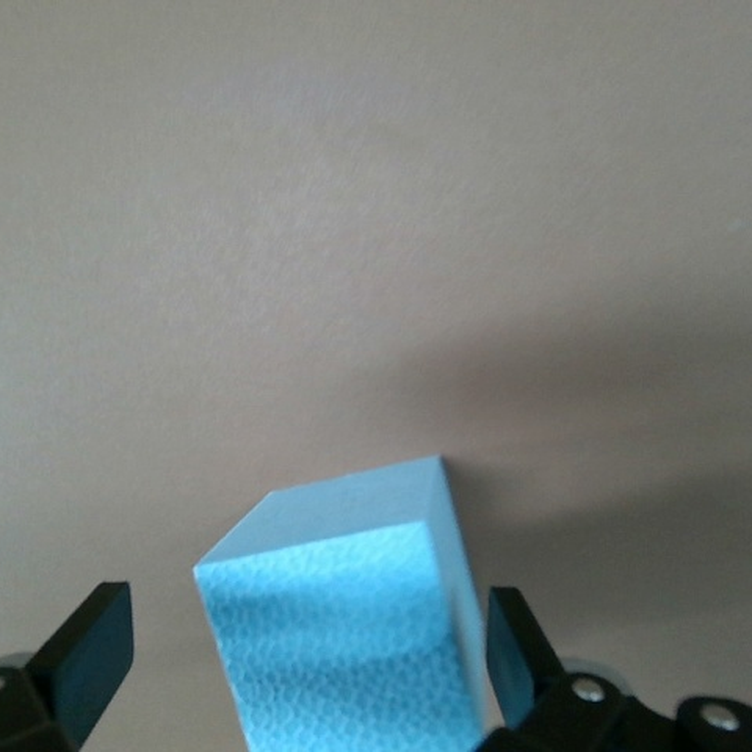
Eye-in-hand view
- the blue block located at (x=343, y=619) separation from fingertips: 29 mm
